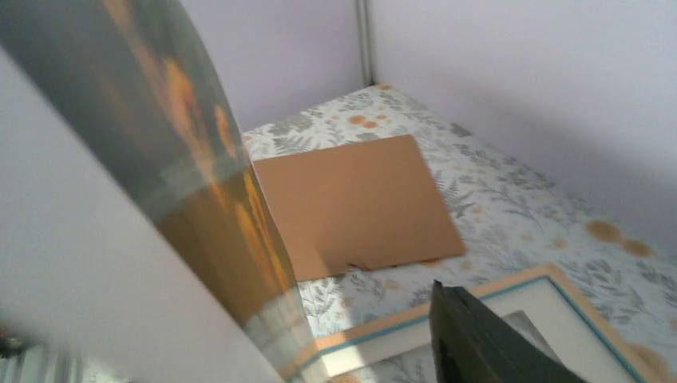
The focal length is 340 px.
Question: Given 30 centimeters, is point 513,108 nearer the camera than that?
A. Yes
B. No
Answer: B

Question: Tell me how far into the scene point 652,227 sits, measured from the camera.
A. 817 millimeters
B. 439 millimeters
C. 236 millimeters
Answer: B

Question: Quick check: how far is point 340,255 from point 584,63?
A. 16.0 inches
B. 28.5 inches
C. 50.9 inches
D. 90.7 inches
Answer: A

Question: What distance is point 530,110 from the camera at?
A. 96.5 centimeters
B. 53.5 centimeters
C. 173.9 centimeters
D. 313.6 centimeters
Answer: B

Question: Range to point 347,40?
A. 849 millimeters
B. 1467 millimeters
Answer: A

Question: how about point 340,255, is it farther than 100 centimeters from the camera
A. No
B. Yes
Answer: A

